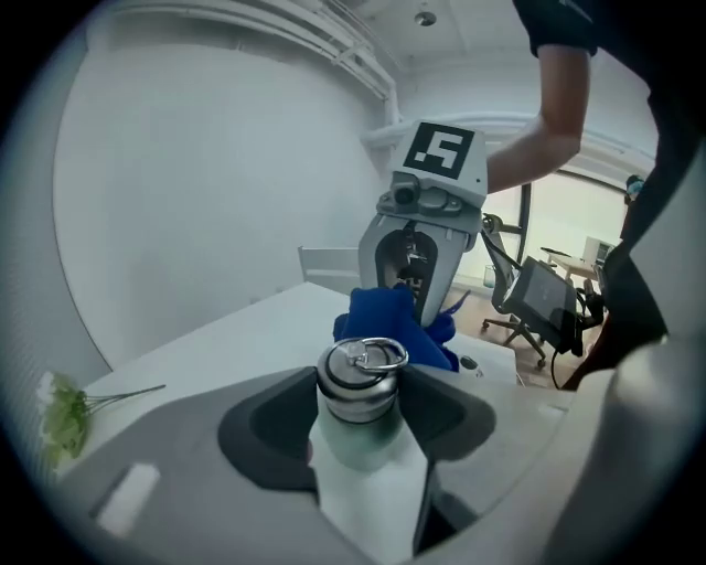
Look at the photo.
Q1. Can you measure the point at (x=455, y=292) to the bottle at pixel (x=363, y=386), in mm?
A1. 2465 millimeters

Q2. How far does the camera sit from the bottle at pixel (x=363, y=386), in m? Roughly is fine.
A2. 0.08 meters

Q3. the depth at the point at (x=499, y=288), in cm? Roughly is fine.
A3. 116 centimeters

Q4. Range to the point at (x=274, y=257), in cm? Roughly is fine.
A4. 130 centimeters

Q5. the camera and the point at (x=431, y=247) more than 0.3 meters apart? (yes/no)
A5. no

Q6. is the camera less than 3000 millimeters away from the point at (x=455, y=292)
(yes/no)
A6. yes

